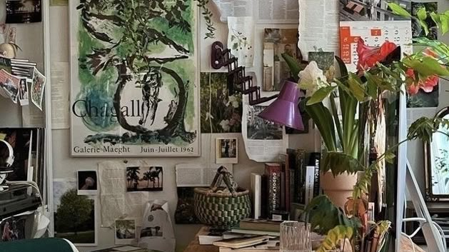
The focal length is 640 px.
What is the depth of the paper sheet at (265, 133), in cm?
272.1
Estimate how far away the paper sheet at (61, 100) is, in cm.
273.4
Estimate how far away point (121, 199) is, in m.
2.76
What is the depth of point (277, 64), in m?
2.71
